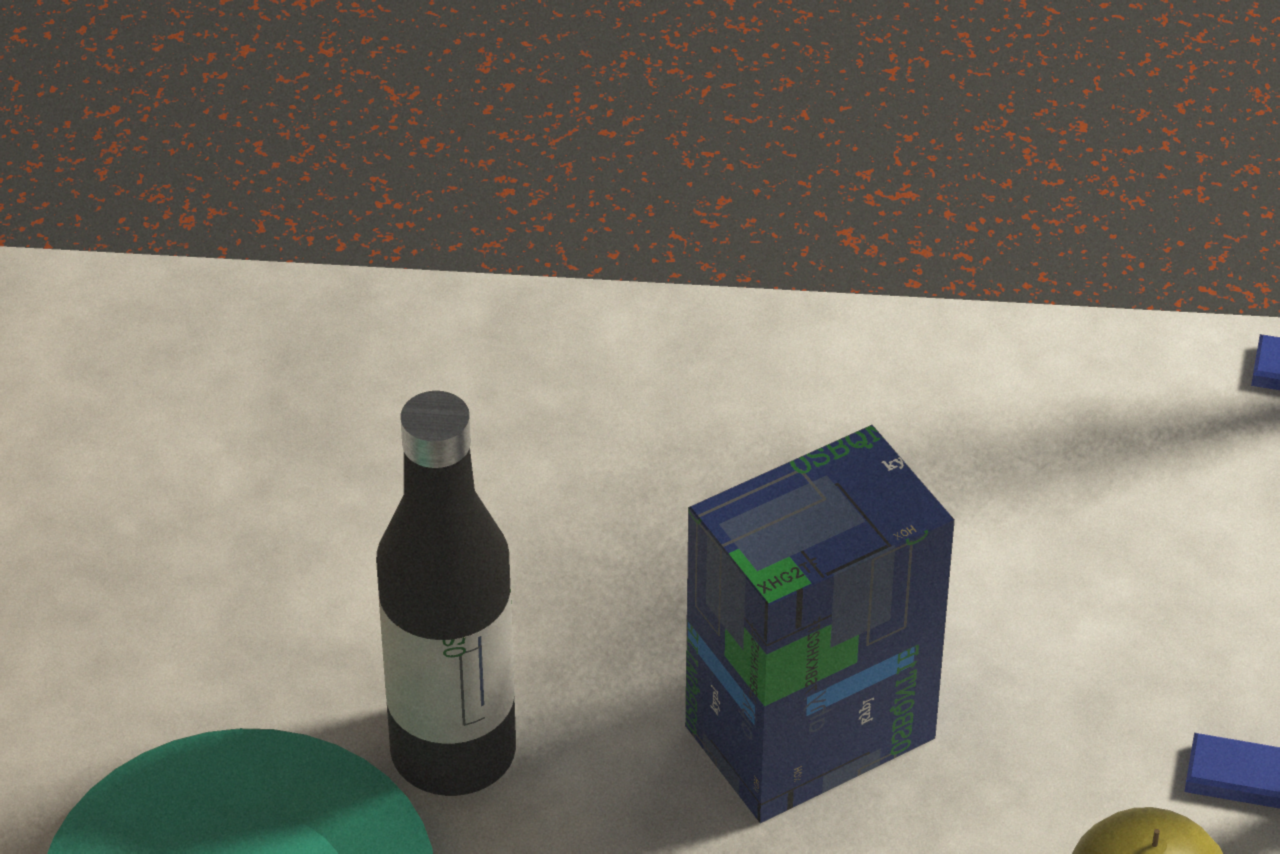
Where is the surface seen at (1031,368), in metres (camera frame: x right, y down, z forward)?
(0.202, -0.030, 2.076)

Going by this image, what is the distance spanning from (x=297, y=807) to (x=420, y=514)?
18.9 centimetres

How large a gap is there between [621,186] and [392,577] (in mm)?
1286

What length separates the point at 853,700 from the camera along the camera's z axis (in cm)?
184.9

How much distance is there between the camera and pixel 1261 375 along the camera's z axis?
205.8 cm

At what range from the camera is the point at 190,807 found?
1876 millimetres

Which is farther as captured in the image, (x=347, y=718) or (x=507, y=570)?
(x=347, y=718)

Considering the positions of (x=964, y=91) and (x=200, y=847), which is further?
(x=964, y=91)

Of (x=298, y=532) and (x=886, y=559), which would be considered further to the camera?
(x=298, y=532)

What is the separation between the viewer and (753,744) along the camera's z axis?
184.4 centimetres

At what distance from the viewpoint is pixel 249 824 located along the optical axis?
6.143 feet

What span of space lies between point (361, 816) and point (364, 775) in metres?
0.021

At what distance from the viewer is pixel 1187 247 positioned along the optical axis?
3.005 metres

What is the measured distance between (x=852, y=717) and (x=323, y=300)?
0.416 metres

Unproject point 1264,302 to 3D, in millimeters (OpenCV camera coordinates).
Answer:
(461, -92, 2966)

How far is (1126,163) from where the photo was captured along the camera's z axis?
3066mm

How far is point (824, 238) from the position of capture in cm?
301.1
